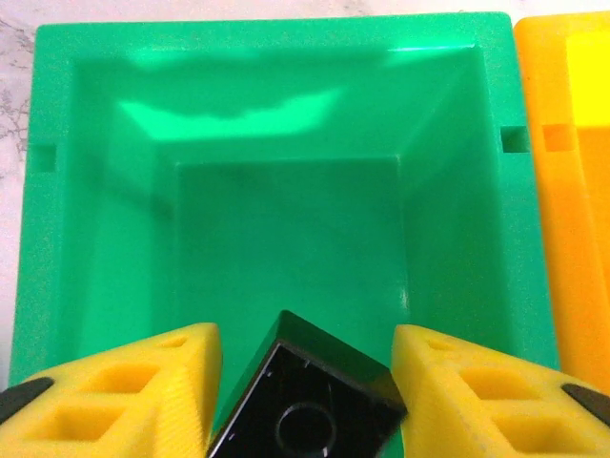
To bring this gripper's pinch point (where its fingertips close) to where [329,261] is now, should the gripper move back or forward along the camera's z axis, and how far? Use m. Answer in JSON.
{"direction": "forward", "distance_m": 0.065}

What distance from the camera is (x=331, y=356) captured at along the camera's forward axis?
0.082 m

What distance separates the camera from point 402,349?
8.6 centimetres

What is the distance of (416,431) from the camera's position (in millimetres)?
76

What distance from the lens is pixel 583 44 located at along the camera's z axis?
12.8 centimetres

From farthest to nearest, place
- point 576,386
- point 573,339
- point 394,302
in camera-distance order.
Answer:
point 394,302, point 573,339, point 576,386

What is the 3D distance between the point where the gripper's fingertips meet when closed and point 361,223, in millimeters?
78

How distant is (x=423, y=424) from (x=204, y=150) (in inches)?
5.28

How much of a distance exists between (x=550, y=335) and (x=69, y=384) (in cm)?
11.3

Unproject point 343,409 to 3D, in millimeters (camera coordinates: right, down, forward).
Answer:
(8, 37, 75)

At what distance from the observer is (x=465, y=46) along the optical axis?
0.116 meters

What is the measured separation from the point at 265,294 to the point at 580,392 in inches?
4.56

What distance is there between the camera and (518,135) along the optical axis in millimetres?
112

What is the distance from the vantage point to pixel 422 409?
0.239ft

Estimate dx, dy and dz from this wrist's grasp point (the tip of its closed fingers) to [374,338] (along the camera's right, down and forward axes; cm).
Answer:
(2.8, 1.7, 6.0)

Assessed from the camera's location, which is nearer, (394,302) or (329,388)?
(329,388)

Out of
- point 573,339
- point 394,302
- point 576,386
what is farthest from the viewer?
point 394,302

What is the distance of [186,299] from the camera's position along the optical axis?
6.28 inches

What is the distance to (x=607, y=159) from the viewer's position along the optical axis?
0.166 metres

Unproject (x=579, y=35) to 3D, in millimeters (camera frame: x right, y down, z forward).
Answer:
(94, -65, 126)

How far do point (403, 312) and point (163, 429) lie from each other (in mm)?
116

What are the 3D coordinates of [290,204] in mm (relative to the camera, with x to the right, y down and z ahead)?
(-6, -10, 165)

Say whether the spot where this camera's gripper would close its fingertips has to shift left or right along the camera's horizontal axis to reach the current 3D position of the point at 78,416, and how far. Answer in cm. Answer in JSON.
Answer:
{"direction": "left", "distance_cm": 3.7}

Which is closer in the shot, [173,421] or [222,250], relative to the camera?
[173,421]

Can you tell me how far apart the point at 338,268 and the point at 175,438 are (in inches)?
4.01

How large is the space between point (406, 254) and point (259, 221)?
6.5 centimetres

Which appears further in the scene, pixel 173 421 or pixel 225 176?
pixel 225 176
